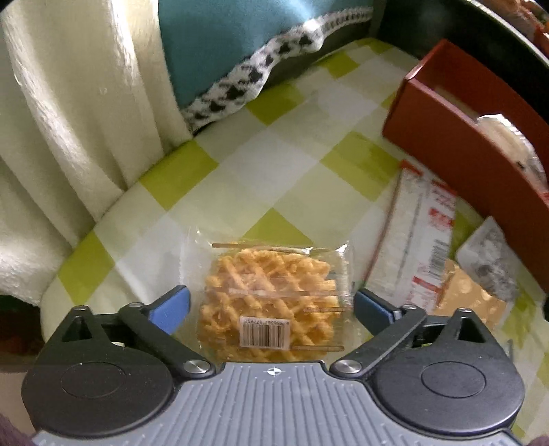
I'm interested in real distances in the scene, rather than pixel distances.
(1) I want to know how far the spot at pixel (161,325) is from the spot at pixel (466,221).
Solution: roughly 0.24 metres
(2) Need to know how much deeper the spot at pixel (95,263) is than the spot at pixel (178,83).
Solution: roughly 0.03 metres
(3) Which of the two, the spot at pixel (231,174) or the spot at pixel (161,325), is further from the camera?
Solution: the spot at pixel (231,174)
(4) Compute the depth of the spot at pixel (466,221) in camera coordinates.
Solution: roughly 0.18 metres
